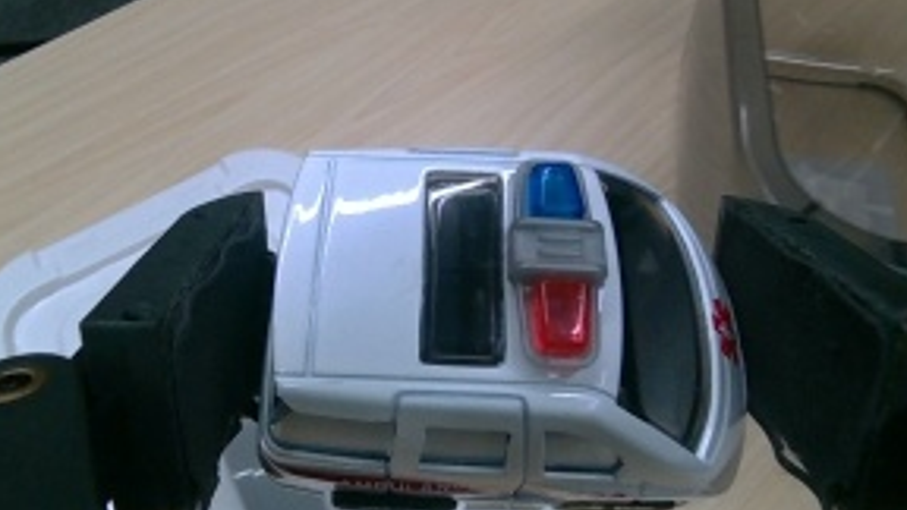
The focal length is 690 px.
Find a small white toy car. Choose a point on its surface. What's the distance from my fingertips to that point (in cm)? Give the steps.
Where the fingertips would meet: pixel (490, 253), depth ≈ 11.4 cm
Small white toy car: pixel (502, 369), depth ≈ 7.4 cm
Ahead = object depth − fingertip depth = 7.4 − 11.4 = -4.0 cm
Right of the fingertips ≈ -0.2 cm
Down from the fingertips ≈ 1.0 cm
Distance = √(ahead² + right² + down²) = √((-4.0)² + (-0.2)² + 1.0²) = 4.1 cm
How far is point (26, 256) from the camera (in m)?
0.304
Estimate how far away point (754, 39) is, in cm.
19.4
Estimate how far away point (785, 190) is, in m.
0.163
